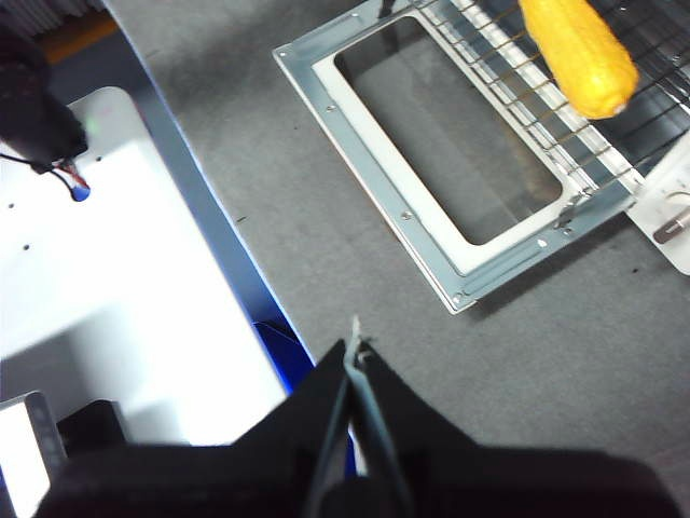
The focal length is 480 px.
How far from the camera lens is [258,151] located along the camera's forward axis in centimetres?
45.9

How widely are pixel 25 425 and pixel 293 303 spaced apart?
0.200 meters

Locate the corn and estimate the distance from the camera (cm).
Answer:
(576, 49), 32.0 cm

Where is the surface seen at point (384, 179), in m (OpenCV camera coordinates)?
(0.025, -0.063, 0.390)

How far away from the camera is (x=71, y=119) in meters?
0.460

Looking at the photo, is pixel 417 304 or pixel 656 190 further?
pixel 417 304

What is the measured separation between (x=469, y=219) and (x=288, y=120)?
197mm

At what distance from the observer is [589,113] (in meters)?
0.329

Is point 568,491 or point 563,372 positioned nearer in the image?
point 568,491

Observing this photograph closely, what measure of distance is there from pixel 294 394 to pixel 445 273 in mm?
277

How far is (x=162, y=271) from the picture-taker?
0.428 meters

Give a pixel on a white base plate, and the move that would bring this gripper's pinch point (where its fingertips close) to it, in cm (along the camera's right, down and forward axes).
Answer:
(118, 281), offset (-20.7, -0.5, 29.5)

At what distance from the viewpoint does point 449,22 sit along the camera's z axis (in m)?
0.439

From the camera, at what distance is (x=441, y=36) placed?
17.17 inches

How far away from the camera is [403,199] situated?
386 mm

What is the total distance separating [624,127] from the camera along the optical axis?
42.1 centimetres

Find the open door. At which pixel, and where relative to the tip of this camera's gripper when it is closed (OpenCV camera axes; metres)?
[452, 152], offset (0.089, -0.120, 0.304)

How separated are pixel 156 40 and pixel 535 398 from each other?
1.643 feet

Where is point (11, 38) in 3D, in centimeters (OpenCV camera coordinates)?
(-26.1, -16.7, 36.8)
